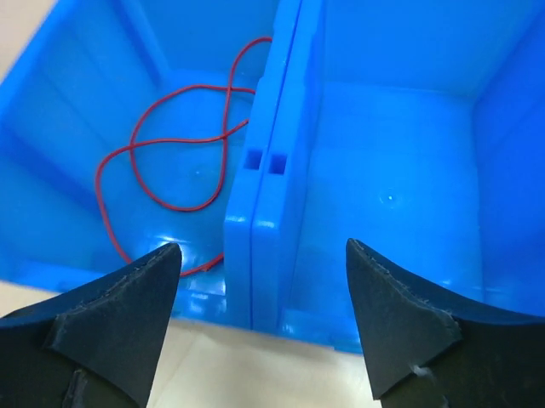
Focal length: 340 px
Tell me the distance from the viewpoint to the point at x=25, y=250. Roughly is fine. That's 192 mm.
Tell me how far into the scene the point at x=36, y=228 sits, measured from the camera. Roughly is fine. The depth is 197 mm.
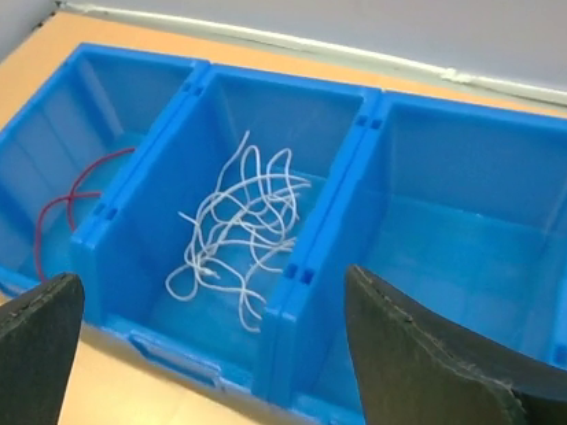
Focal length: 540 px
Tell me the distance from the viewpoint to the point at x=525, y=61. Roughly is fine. That's 548 mm.
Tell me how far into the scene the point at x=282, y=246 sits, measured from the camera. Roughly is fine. The depth is 468 mm.
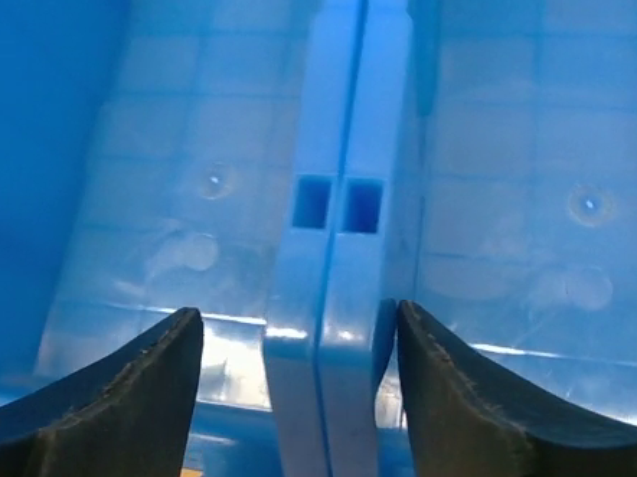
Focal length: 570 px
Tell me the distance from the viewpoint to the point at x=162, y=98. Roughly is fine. That's 262 mm.
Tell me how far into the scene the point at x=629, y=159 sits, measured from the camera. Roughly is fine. The depth is 218 mm.
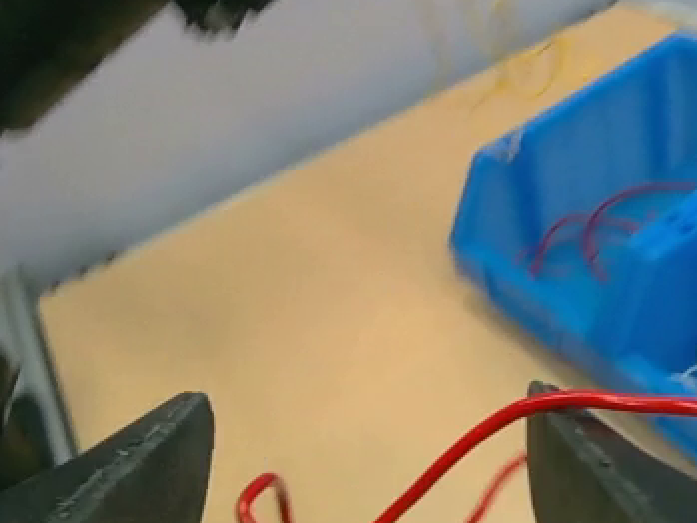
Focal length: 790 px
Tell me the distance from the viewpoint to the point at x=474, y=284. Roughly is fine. That's 605 mm.
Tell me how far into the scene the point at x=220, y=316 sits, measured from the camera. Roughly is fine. The depth is 663 mm.
